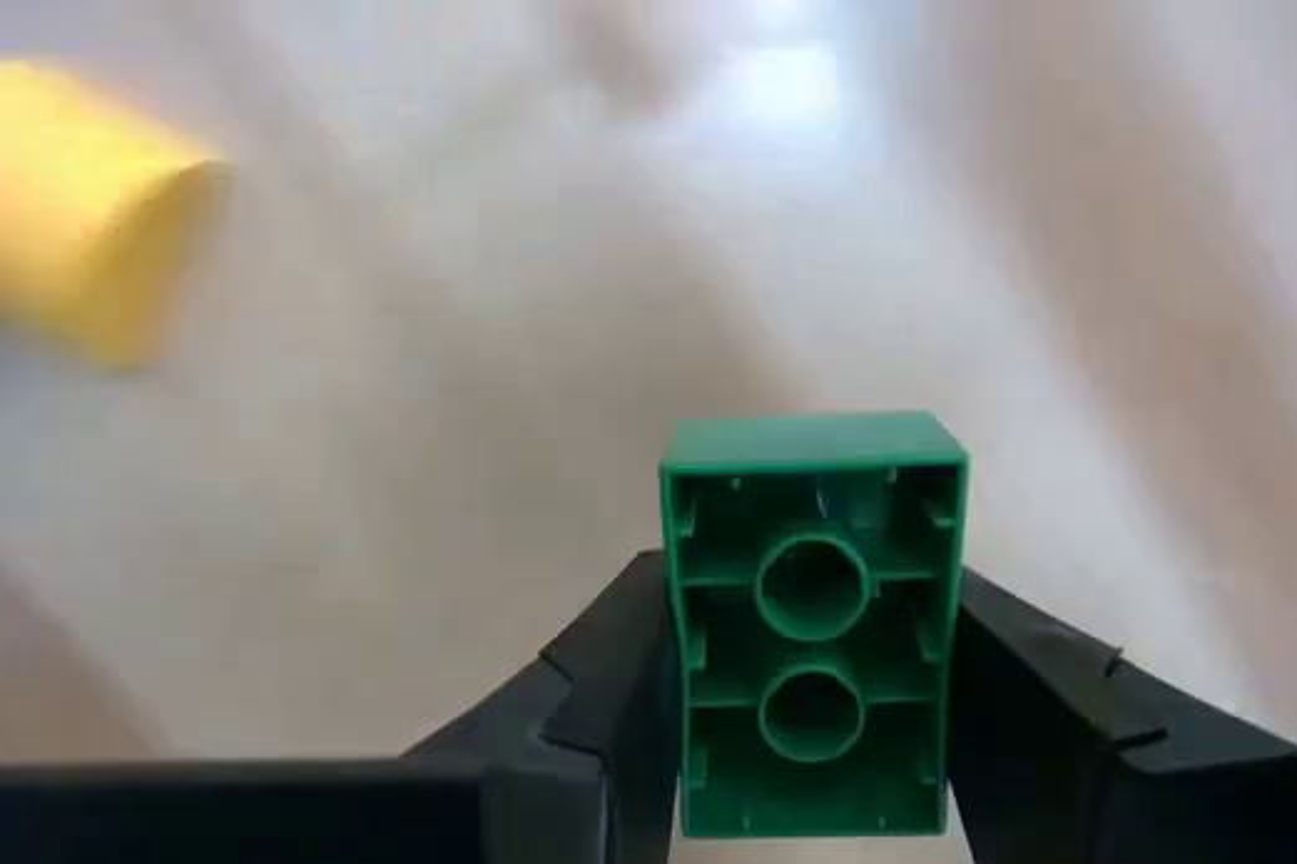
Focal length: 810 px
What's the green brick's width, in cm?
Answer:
3.0 cm.
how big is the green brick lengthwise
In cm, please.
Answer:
5.0 cm.
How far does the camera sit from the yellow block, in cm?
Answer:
11.6 cm.
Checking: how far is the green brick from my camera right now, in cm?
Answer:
8.8 cm.
